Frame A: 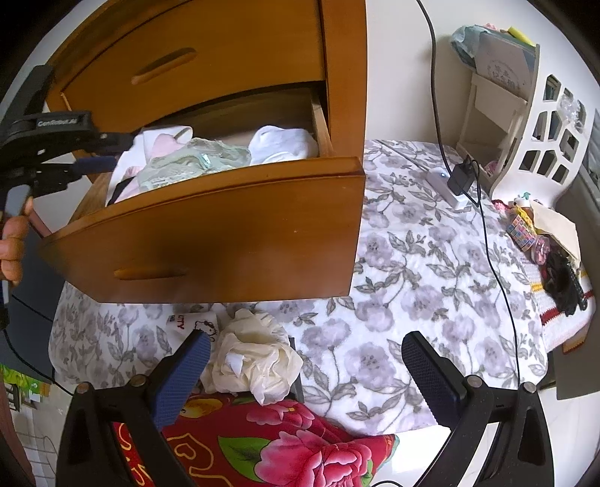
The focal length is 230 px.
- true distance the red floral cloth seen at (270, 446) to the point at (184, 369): 0.126 m.
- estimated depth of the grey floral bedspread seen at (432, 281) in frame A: 0.349 m.
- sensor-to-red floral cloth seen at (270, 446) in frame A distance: 0.145 m.
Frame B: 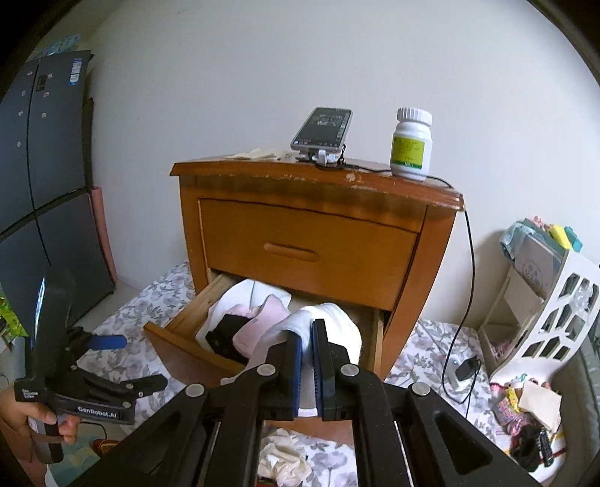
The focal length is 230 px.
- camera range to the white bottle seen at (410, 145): 0.250 m.
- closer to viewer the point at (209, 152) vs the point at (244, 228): The point at (244, 228).
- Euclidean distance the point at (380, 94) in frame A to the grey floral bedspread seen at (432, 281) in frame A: 0.509 m.
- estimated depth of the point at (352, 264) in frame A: 0.175 m.
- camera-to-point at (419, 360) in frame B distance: 0.576 m.
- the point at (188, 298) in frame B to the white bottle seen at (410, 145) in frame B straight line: 0.810 m.
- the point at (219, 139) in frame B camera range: 0.697 m.
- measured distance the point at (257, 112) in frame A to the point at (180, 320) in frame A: 0.358 m.
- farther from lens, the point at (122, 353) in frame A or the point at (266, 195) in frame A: The point at (122, 353) in frame A.
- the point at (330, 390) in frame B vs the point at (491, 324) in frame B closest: The point at (330, 390) in frame B.
